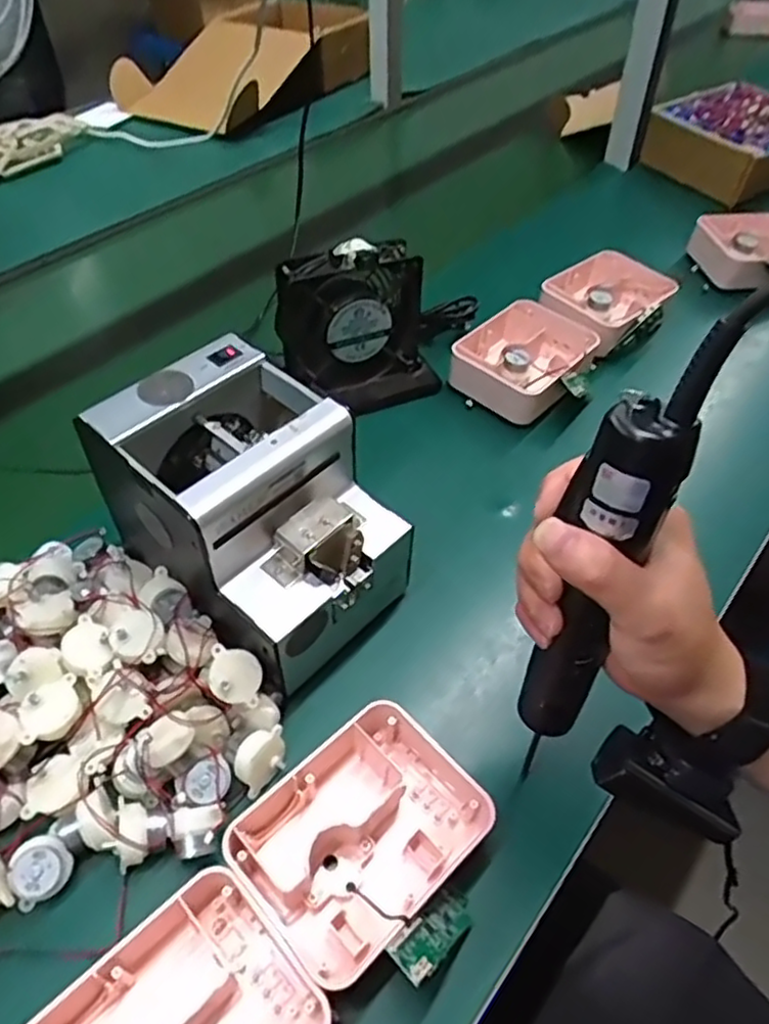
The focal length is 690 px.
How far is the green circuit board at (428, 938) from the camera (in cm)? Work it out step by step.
Edges: (467, 901), (399, 969)
Actual span ≈ 5.1 cm
Apparent span = √((467 - 399)² + (969 - 901)²) = 96 px
Depth = focal length × actual span / apparent span = 690 × 5.1 / 96 = 36.7 cm
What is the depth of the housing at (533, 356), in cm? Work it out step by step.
Edges: (462, 336), (563, 394)
Actual span ≈ 11.4 cm
Apparent span = √((563 - 462)² + (394 - 336)²) = 116 px
Depth = focal length × actual span / apparent span = 690 × 11.4 / 116 = 67.8 cm
